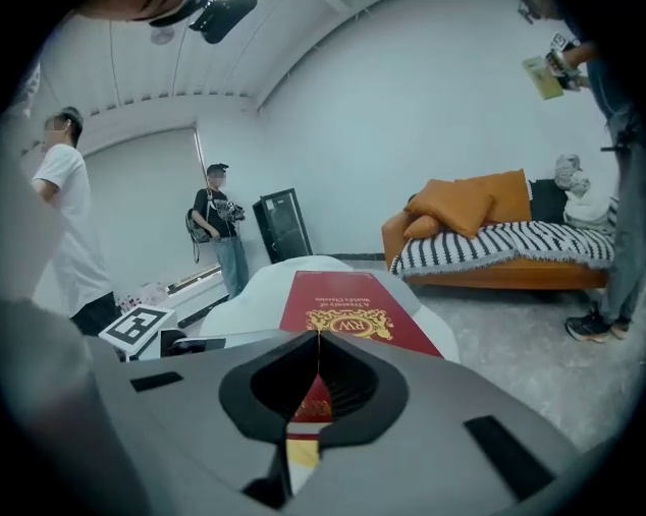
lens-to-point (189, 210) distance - 4.8ft
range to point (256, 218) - 6.1ft
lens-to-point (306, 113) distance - 4.7ft
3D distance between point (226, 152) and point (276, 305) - 7.4ft
